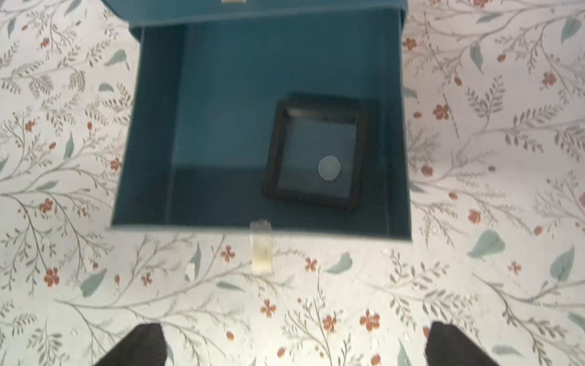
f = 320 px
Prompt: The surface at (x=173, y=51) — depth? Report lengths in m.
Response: I'd say 0.268 meters.

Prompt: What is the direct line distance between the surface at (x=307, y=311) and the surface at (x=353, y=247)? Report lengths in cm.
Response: The distance is about 7.0 centimeters.

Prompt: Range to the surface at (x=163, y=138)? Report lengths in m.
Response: The surface at (x=163, y=138) sits about 0.258 meters away.

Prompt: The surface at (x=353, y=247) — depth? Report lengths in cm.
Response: The camera is 30.9 centimeters from the surface at (x=353, y=247).

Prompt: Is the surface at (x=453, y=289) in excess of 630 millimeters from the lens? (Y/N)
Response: N

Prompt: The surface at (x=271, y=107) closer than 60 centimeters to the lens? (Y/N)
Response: Y

